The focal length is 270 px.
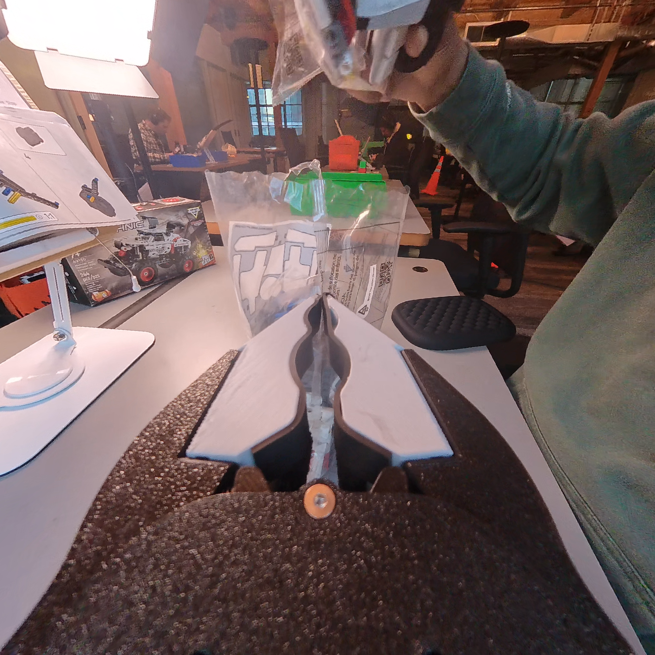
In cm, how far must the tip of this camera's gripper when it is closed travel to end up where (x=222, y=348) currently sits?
29.8

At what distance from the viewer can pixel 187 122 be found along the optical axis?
8.913 ft

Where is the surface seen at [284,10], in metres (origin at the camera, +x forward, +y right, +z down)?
(0.162, -0.025, -0.187)

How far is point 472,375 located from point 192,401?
36.5 cm

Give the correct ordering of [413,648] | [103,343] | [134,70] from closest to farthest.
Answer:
[413,648] → [103,343] → [134,70]

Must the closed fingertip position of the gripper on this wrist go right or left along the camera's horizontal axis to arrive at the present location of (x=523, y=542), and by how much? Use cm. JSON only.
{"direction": "right", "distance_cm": 3.6}

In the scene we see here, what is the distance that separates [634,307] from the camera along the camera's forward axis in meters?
0.251

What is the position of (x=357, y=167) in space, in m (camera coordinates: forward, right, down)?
(1.426, 0.153, -0.829)

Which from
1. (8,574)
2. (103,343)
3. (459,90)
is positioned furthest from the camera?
(103,343)

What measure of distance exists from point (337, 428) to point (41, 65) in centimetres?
77.7

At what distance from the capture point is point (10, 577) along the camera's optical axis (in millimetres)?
191

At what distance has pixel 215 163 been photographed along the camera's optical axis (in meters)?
2.704

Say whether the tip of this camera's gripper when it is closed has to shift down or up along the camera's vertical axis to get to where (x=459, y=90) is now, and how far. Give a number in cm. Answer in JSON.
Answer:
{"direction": "up", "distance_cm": 23.1}

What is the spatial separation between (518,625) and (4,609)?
0.308 m

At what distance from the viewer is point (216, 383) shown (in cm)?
8.3

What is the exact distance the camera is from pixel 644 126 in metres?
0.286

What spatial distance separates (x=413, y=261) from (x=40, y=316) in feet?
2.487

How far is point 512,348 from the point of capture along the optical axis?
1.655 feet

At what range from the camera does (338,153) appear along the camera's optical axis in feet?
4.579

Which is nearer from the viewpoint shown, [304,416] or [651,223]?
[304,416]

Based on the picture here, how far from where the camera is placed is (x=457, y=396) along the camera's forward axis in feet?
0.261

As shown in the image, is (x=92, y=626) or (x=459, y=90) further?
(x=459, y=90)

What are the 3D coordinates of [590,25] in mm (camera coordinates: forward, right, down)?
(4672, 4463, -5129)

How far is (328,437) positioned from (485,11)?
777.2cm

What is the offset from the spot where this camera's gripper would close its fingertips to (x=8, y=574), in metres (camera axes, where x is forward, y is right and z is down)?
(0.039, -0.223, 0.187)

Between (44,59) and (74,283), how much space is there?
0.384 metres

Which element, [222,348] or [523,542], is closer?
[523,542]
